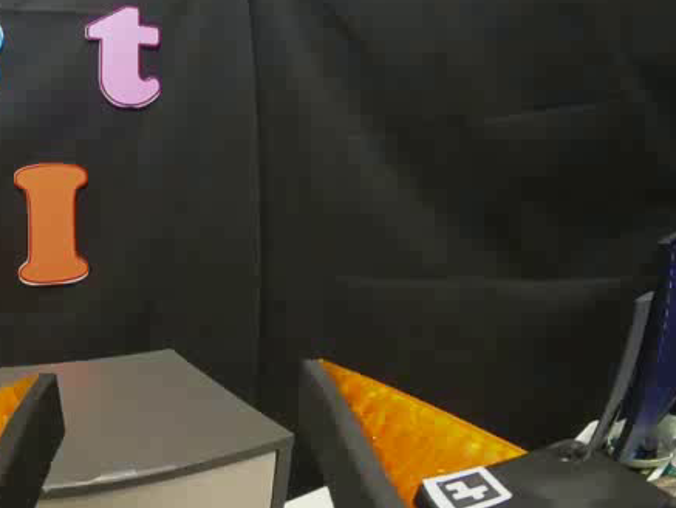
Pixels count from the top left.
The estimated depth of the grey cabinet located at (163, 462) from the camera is 17.5 inches.
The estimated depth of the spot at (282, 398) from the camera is 58.4 inches.
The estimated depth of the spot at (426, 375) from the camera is 46.8 inches.
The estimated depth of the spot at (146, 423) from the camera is 20.6 inches.
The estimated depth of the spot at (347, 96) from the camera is 48.6 inches.
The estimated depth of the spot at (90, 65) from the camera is 41.0 inches.
